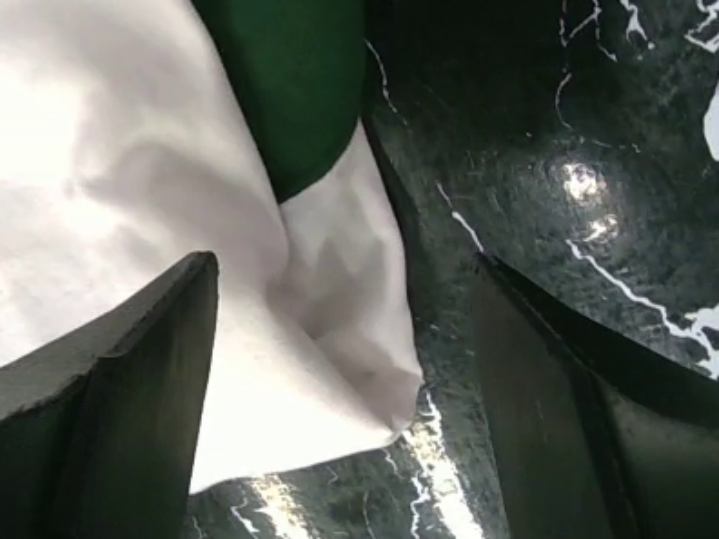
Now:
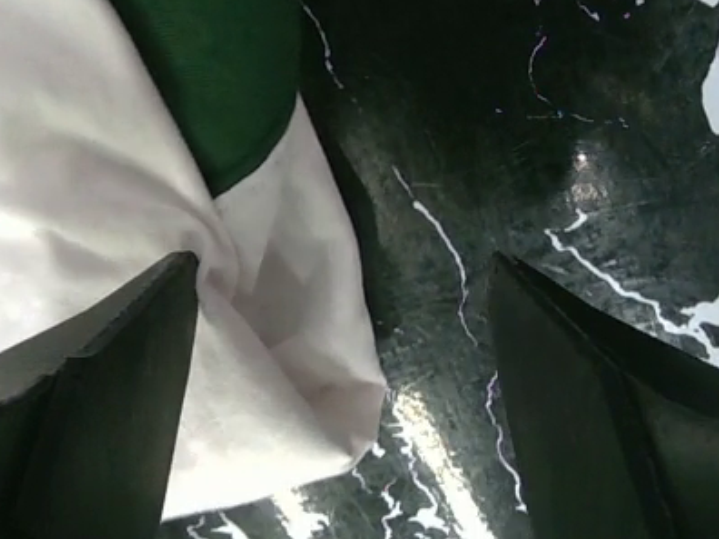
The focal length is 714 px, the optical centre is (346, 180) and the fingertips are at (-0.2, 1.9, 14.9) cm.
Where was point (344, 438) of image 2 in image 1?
[385, 417]
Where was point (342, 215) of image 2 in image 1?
[391, 220]
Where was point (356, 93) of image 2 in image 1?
[408, 117]
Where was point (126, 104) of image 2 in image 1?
[213, 118]
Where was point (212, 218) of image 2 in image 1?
[276, 220]
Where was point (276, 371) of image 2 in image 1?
[323, 358]
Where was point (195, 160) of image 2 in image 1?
[266, 169]
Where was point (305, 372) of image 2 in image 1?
[353, 358]
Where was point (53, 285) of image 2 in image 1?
[132, 275]
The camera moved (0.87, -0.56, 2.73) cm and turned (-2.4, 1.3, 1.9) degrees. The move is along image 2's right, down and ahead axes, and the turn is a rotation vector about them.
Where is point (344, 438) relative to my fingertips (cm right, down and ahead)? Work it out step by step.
In image 1: (385, 417)
Lens distortion: small
Corrected for the turn = (385, 417) rotated by (2.4, -1.3, -1.9) degrees = (376, 383)
Parallax in y = 383 - 438 = -55 px
Pixels from centre = 383 - 180 = 203 px
Depth = (focal length * move down - pixels from centre * move ahead) / parallax = (714 * (-0.56) - 203 * 2.73) / (-55) = (-399.84 - 554.19) / (-55) = -954.03 / (-55) = 17.3 cm
Right of the camera = (x - centre x) * depth / focal length = (344 - 346) * 17.3 / 714 = 0.0 cm
Down from the camera = (y - centre y) * depth / focal length = (438 - 180) * 17.3 / 714 = 6.3 cm
Offset = (right, down, depth) - fingertips = (0.0, 6.3, 17.3) - (-0.2, 1.9, 14.9) = (0.2, 4.4, 2.4) cm
Between the fingers? no
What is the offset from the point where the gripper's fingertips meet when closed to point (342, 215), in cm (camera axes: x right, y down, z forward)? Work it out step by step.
In image 1: (391, 220)
Lens distortion: small
Corrected for the turn = (391, 220) rotated by (2.4, -1.3, -1.9) degrees = (376, 189)
Parallax in x = 376 - 342 = 34 px
Pixels from centre = 376 - 346 = 30 px
Depth = (focal length * move right - pixels from centre * move ahead) / parallax = (714 * 0.87 - 30 * 2.73) / 34 = (621.18 - 81.9) / 34 = 539.28 / 34 = 15.9 cm
Right of the camera = (x - centre x) * depth / focal length = (342 - 346) * 15.9 / 714 = -0.1 cm
Down from the camera = (y - centre y) * depth / focal length = (215 - 180) * 15.9 / 714 = 0.8 cm
Offset = (right, down, depth) - fingertips = (-0.1, 0.8, 15.9) - (-0.2, 1.9, 14.9) = (0.1, -1.1, 1.0) cm
Between the fingers? no
